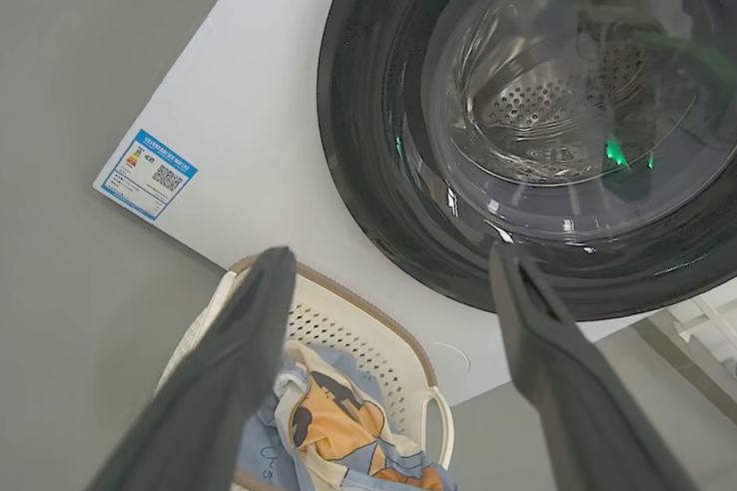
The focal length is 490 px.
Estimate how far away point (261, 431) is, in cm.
48.2
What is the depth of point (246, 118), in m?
0.470
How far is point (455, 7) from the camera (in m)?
0.404
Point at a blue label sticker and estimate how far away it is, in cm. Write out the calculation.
Position in the image: (152, 172)
Endpoints: (120, 157), (174, 197)
Apparent size = √((174 - 120)² + (197 - 157)²) = 67 px
Actual size ≈ 6.7 cm
Distance from the camera = focal length · actual size / apparent size = 490 · 6.7 / 67 = 49.0 cm
